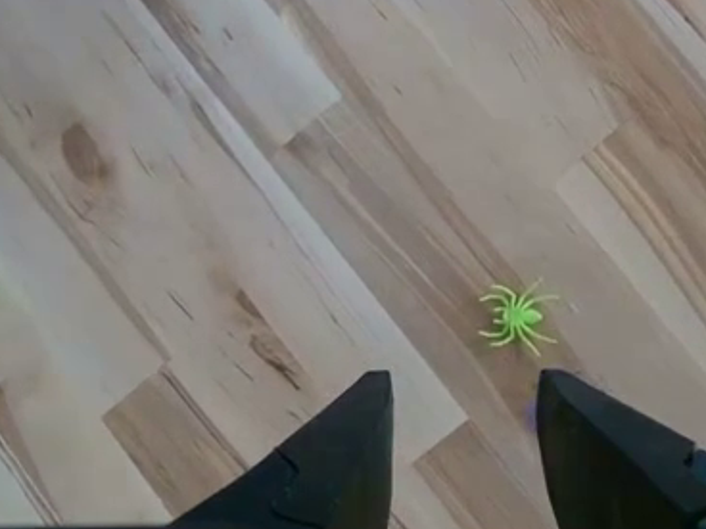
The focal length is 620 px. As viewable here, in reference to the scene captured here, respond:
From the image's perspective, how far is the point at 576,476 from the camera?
83mm

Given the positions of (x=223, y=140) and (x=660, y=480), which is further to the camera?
(x=223, y=140)

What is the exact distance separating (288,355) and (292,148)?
0.302 ft

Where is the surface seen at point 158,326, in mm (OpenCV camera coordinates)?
(-87, 29, 290)

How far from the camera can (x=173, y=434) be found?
0.934ft

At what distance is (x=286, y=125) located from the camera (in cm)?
28.5

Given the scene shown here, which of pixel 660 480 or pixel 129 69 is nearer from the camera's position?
pixel 660 480

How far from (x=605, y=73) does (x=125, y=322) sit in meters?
0.239

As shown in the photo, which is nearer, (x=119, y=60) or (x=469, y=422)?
(x=469, y=422)

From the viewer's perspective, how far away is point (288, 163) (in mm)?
284

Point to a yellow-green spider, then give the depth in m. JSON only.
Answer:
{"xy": [518, 315], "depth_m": 0.258}

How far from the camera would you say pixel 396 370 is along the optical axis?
26.8cm

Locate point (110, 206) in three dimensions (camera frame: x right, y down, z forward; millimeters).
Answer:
(-110, -26, 299)

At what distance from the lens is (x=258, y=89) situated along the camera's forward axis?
289mm

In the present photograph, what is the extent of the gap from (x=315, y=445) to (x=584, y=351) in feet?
0.674

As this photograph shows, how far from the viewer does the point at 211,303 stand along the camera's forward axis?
28.6cm

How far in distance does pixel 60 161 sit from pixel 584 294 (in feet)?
0.806

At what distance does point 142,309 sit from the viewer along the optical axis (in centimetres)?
29.2
